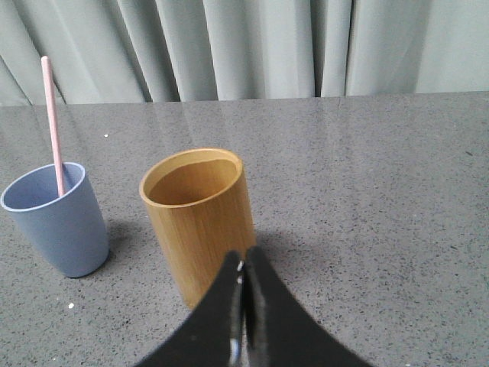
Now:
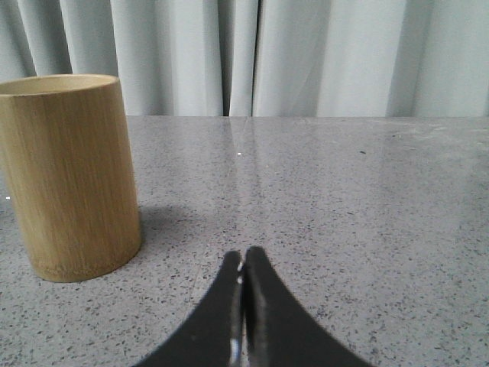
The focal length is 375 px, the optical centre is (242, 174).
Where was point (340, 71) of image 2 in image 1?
[446, 42]
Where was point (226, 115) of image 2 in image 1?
[318, 95]
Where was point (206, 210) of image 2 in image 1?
[312, 238]
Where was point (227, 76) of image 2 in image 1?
[319, 55]
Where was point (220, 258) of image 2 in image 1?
[330, 301]
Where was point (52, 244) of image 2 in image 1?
[200, 295]
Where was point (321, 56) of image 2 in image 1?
[424, 27]
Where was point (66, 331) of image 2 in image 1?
out of view
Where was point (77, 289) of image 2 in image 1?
hidden
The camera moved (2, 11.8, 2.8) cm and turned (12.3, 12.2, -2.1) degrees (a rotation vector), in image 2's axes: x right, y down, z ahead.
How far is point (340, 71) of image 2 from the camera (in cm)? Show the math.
Match in image 1: (446, 42)
Lens distortion: small
Without the rotation = (446, 42) rotated by (-12.3, -12.2, 2.1) degrees = (348, 140)
Parallax in y = 140 - 71 = 69 px
Pixels from centre = 140 - 174 = -34 px
Depth = (focal length * move down - pixels from centre * move ahead) / parallax = (375 * 11.8 - (-34) * 2.8) / 69 = (4425 - (-95.2)) / 69 = 4520.2 / 69 = 65.5 cm
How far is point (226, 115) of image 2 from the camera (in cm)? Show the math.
Match in image 1: (318, 95)
Lens distortion: small
Without the rotation = (318, 95) rotated by (-12.3, -12.2, 2.1) degrees = (237, 179)
Parallax in y = 179 - 115 = 64 px
Pixels from centre = 179 - 174 = 5 px
Depth = (focal length * move down - pixels from centre * move ahead) / parallax = (375 * 11.8 - 5 * 2.8) / 64 = (4425 - 14) / 64 = 4411 / 64 = 68.9 cm
